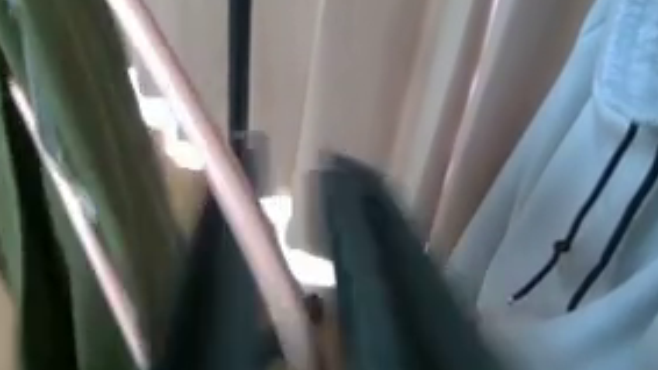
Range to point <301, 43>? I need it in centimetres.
Its depth is about 114.1cm.
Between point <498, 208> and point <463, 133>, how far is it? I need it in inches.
~5.3in
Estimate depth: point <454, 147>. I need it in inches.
I'd say 40.2in.
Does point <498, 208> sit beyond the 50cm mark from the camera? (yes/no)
Yes
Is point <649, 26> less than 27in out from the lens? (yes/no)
Yes
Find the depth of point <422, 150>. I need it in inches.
Looks like 41.8in.
